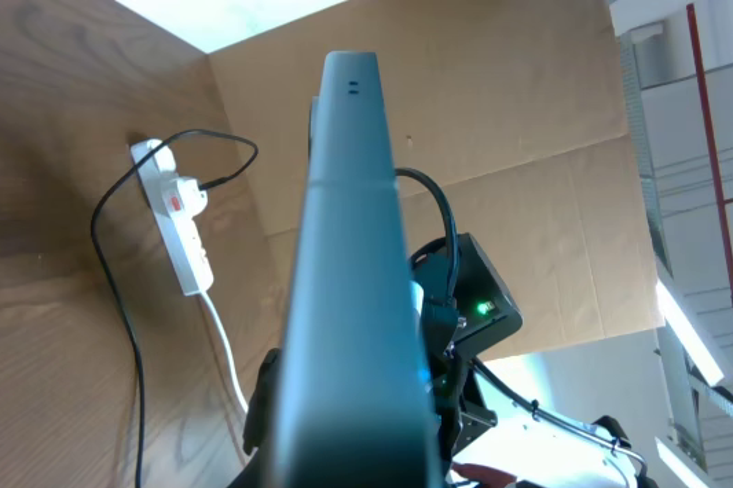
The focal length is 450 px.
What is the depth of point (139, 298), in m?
0.503
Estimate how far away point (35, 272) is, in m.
0.370
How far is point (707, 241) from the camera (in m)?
2.998
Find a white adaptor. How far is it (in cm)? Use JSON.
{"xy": [176, 198], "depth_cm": 55.7}
